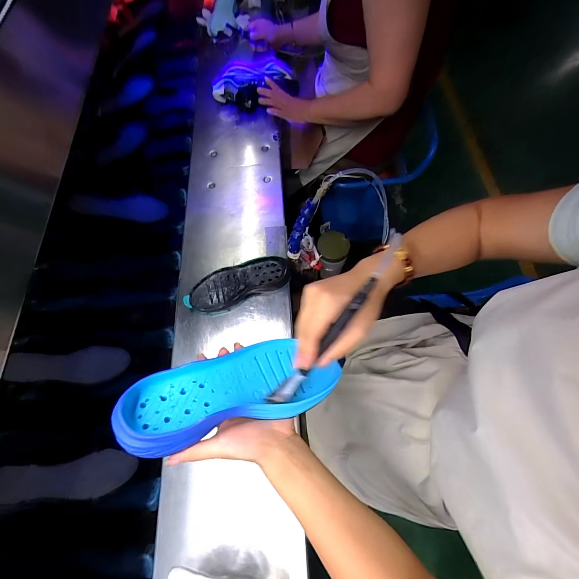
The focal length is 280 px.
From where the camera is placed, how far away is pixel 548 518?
160 mm

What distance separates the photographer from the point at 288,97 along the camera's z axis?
0.790m

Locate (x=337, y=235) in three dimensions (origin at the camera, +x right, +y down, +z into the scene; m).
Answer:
(0.112, -0.126, 0.664)

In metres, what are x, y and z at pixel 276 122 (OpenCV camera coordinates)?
(-0.036, -0.468, 0.795)

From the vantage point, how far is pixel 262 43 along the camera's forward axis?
3.133ft

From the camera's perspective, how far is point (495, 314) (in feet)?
0.820

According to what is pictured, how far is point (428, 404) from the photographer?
1.178 feet

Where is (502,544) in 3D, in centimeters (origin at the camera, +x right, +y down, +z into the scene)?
(13.7, 16.4, 18.2)

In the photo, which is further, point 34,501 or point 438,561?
point 34,501

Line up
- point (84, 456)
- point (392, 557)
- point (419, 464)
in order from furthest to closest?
1. point (84, 456)
2. point (419, 464)
3. point (392, 557)

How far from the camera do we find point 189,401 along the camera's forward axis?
295mm

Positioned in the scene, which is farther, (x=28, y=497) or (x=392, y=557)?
(x=28, y=497)

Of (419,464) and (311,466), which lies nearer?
(311,466)

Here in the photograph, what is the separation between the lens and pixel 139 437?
25.0 centimetres

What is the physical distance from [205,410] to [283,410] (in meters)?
0.081

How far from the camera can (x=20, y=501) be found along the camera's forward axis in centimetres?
45.1

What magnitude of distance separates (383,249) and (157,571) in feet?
1.831

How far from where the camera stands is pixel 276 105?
78.0cm

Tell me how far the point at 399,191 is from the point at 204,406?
153.8 centimetres

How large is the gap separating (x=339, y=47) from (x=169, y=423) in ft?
2.855

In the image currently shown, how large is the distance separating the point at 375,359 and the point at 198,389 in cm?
28.2

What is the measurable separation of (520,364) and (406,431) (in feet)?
0.728

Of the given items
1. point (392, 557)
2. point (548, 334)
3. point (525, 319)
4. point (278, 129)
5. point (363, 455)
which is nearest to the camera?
point (548, 334)
